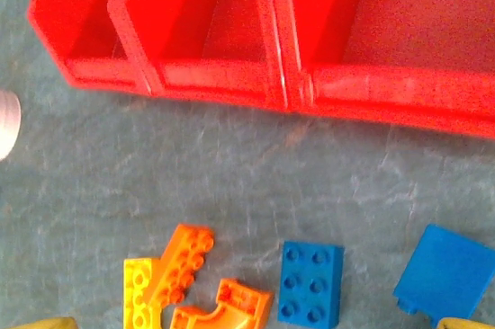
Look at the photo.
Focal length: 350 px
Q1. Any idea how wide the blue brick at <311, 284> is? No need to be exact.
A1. Approx. 3 centimetres.

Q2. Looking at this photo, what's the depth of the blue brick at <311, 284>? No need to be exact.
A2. Approx. 20 centimetres.

